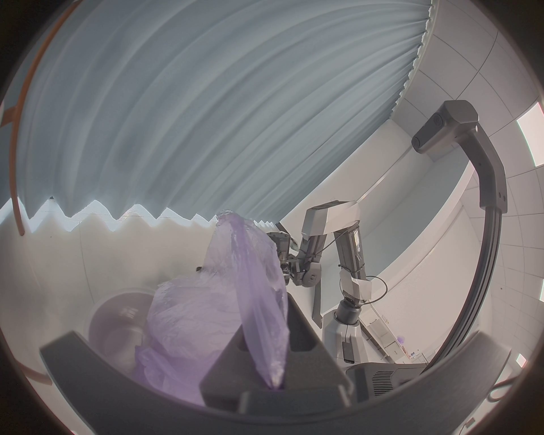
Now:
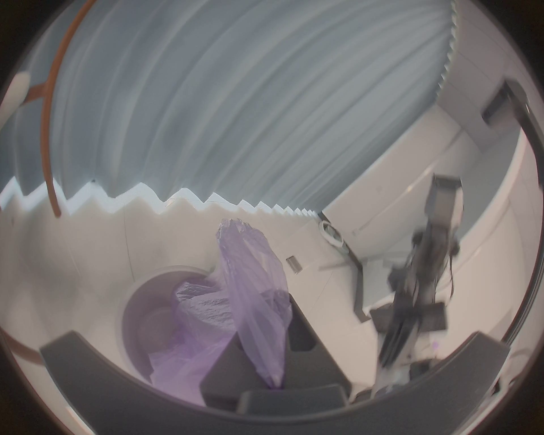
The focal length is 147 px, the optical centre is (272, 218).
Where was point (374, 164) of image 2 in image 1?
[328, 177]
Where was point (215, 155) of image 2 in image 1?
[167, 173]
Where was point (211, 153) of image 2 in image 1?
[163, 170]
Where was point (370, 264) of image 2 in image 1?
[325, 270]
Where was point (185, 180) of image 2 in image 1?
[138, 197]
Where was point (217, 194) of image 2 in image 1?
[170, 209]
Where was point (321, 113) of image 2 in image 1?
[272, 133]
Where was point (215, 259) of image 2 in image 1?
[168, 276]
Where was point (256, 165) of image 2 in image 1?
[208, 182]
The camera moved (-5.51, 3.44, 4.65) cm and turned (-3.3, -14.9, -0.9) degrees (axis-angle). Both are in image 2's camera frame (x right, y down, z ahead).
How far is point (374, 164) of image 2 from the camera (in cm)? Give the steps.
In image 1: (328, 177)
Lens distortion: too large to triangulate
Depth by eye ≈ 170.3 cm
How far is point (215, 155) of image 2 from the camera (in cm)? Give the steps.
In image 1: (167, 173)
Lens distortion: too large to triangulate
Depth by eye ≈ 57.0 cm
